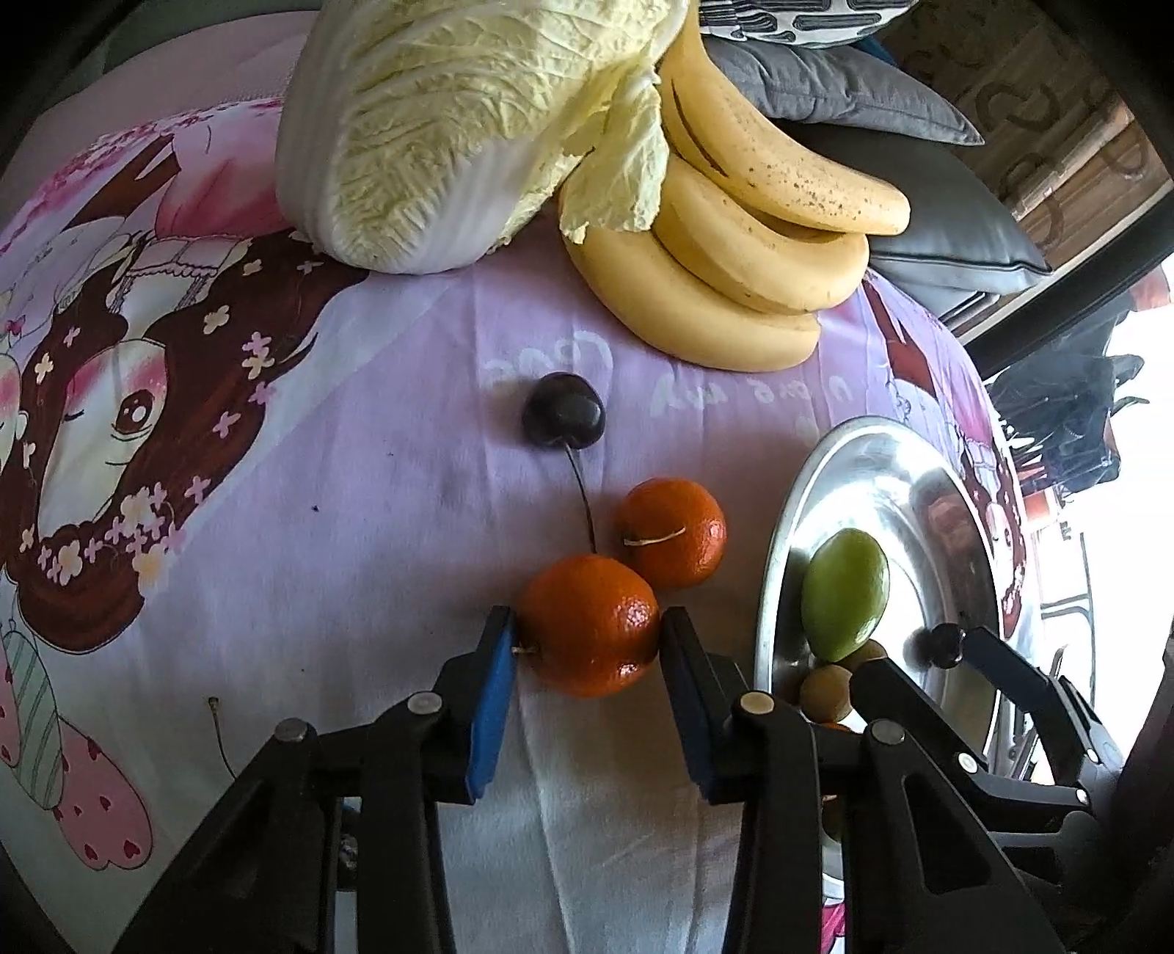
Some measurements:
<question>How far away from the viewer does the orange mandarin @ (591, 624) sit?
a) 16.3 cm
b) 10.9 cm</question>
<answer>b</answer>
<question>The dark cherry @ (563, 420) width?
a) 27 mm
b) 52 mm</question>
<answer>a</answer>
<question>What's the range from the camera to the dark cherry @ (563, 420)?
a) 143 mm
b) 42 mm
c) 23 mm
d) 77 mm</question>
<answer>a</answer>
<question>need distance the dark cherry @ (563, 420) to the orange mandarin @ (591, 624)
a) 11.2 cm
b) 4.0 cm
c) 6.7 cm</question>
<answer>c</answer>
